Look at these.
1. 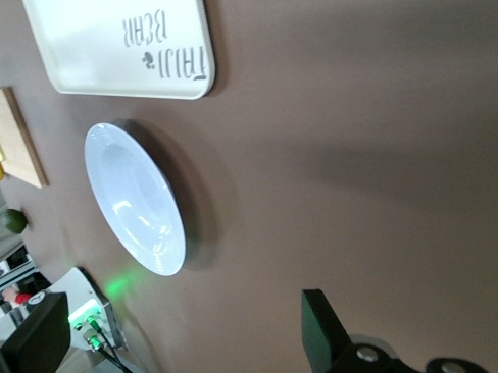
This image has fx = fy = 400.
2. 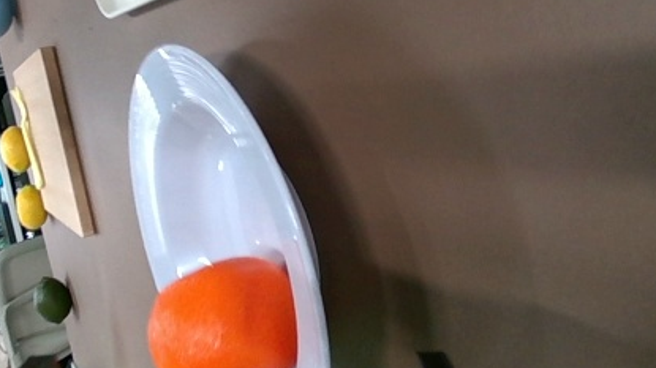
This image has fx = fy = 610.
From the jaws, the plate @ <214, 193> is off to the left as seen in the photo.
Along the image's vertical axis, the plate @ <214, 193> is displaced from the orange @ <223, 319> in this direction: up.
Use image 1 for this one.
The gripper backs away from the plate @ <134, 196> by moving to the right.
